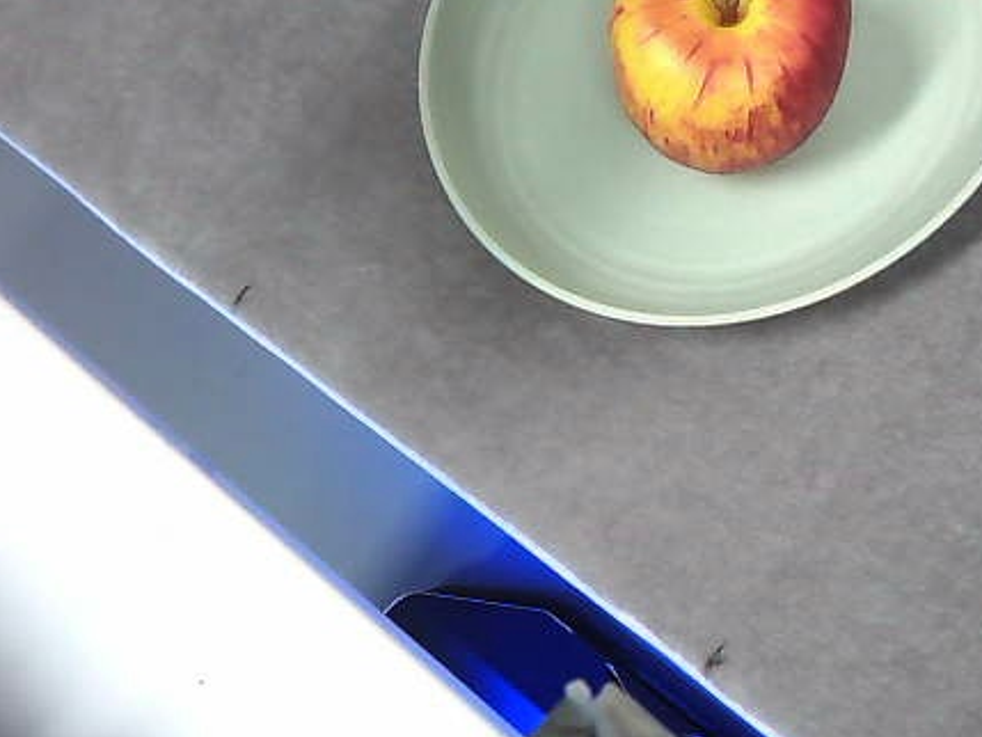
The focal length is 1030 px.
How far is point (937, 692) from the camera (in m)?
0.298
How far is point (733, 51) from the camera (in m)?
0.284
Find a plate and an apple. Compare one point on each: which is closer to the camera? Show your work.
Plate: at (619, 232), depth ≈ 34.8 cm
Apple: at (726, 60), depth ≈ 28.5 cm
Comparison: 28.5 < 34.8
Answer: apple
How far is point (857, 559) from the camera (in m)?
0.311
